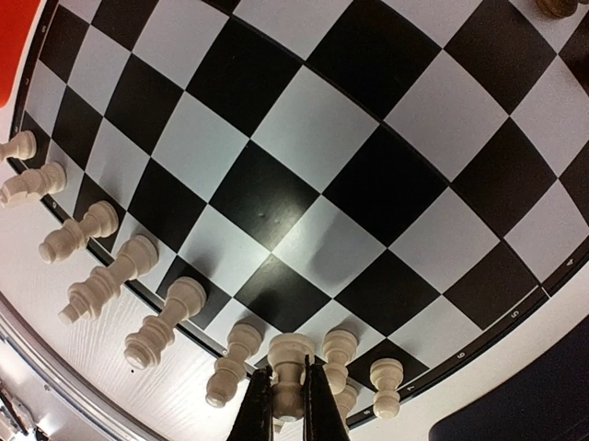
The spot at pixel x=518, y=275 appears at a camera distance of ten centimetres.
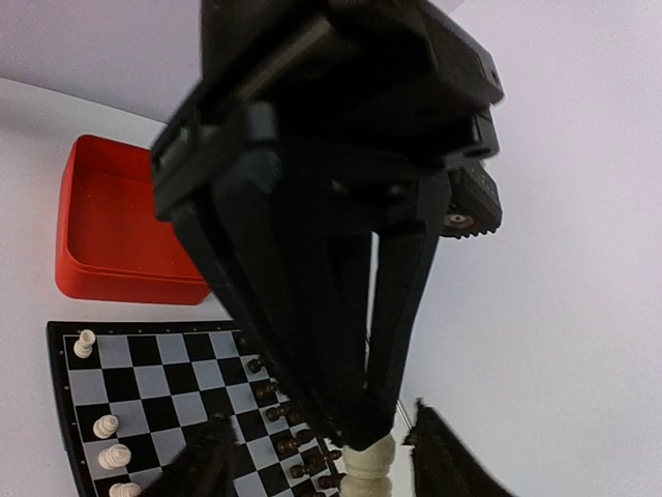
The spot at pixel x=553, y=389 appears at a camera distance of forty-four centimetres.
